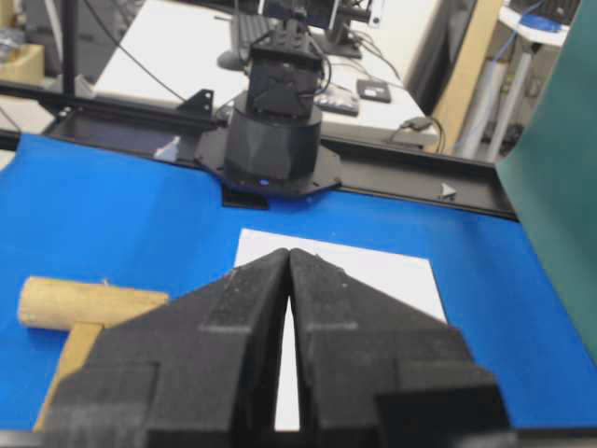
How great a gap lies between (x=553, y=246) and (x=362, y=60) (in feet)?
2.774

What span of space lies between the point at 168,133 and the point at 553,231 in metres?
0.525

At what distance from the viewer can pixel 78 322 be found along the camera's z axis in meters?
0.484

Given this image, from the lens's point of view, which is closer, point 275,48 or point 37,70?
point 275,48

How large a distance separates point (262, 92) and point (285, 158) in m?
0.085

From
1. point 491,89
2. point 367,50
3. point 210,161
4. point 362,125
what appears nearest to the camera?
point 210,161

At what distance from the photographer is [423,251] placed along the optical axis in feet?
2.291

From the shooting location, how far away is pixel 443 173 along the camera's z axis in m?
0.901

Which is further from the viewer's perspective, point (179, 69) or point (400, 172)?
point (179, 69)

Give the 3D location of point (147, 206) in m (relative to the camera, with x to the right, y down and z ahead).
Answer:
(-0.165, -0.029, 0.682)

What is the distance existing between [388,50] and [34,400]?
1.555 meters

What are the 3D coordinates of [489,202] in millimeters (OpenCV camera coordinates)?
(269, -42, 837)

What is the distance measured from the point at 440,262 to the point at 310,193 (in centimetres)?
17.8

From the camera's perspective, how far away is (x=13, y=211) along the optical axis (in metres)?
0.632

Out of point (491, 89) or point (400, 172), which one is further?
point (491, 89)

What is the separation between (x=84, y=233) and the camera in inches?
24.34

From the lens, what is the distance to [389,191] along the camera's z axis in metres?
0.816

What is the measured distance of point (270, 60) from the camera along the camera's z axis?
0.654 metres

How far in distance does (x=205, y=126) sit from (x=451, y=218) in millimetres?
381

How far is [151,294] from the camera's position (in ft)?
1.662

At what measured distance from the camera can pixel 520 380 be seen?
1.760 ft

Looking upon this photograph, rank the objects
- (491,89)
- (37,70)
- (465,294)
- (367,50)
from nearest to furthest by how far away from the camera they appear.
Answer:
(465,294)
(367,50)
(491,89)
(37,70)

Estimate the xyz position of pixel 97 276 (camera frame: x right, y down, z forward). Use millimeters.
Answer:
(-184, 41, 565)
